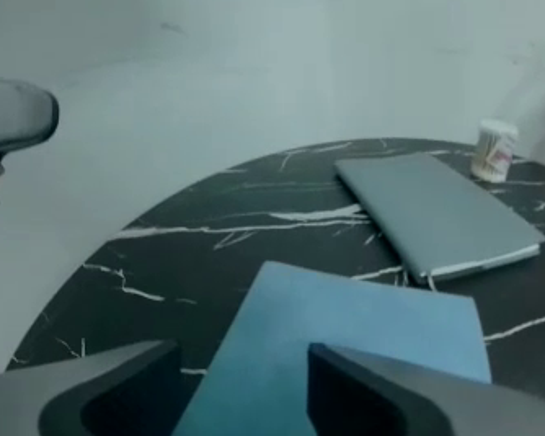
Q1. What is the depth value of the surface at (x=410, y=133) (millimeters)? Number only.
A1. 494

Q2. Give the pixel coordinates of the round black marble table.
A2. (x=157, y=252)

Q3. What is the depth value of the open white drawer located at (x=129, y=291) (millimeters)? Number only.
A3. no open white drawer in this image

